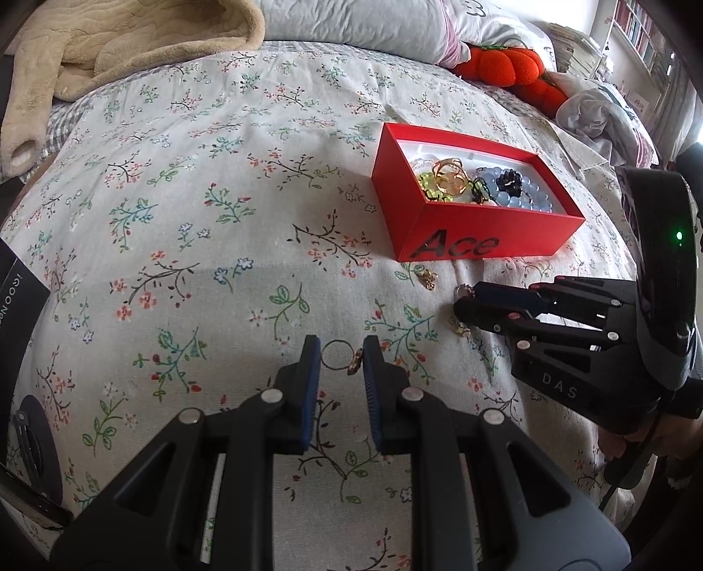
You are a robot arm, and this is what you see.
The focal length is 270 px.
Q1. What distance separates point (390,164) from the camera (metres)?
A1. 0.18 m

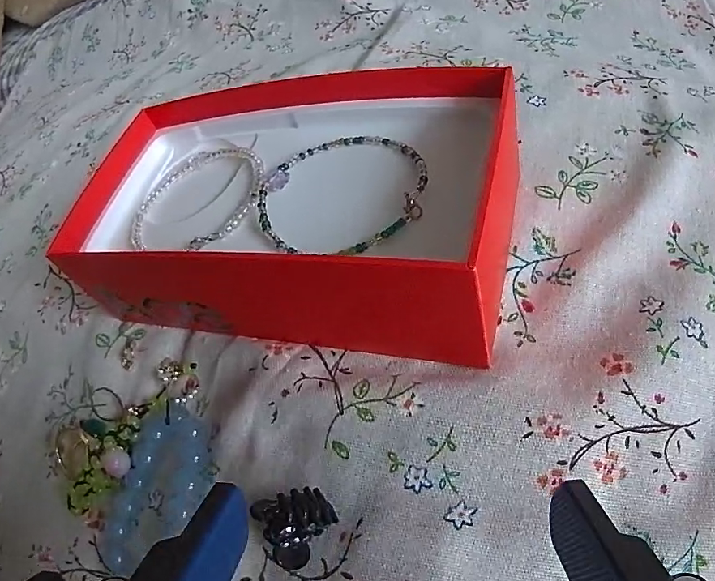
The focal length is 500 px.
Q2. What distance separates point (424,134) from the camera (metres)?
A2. 0.17 m

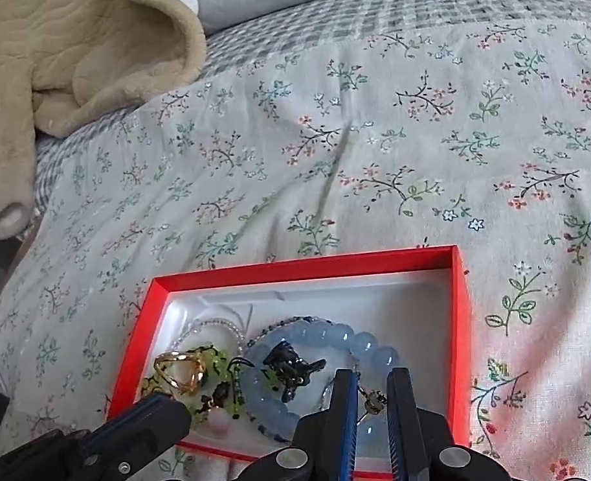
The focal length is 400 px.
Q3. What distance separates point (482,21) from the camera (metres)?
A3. 0.33 m

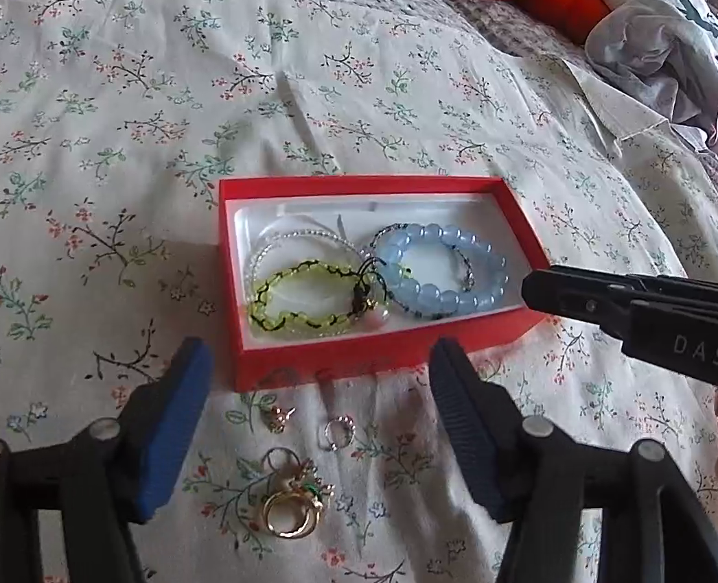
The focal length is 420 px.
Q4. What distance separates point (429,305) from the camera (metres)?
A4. 0.21 m

